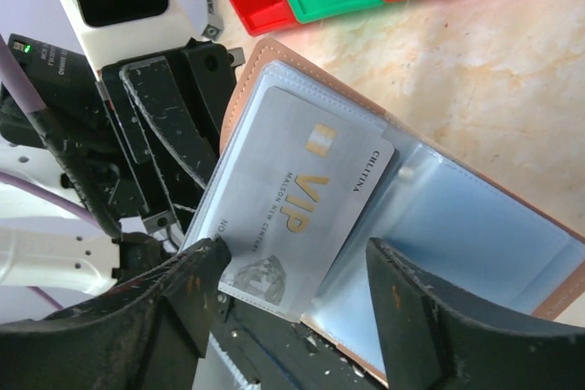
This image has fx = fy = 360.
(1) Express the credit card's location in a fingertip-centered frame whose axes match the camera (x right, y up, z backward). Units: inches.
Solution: (0.2, 1.2, 0.6)
